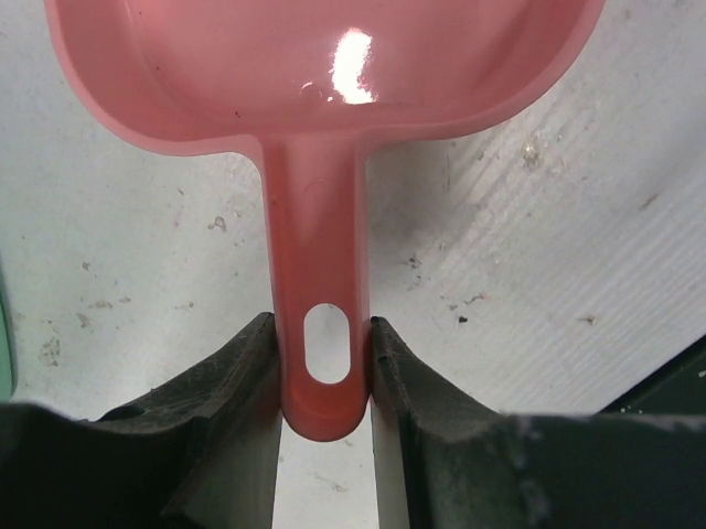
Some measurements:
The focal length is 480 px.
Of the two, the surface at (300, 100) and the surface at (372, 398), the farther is the surface at (300, 100).
